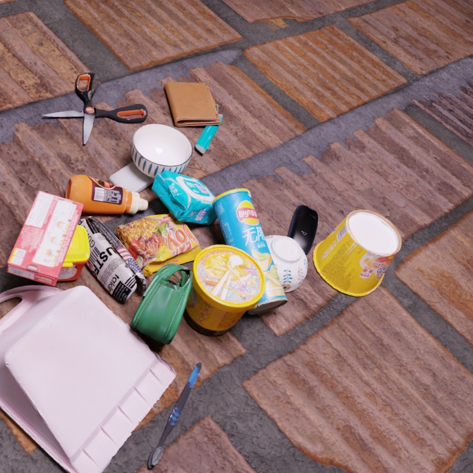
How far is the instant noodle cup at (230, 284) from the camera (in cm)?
97.2
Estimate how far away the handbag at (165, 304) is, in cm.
92.1
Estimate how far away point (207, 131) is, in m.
1.30
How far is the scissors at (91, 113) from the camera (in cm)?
126.3
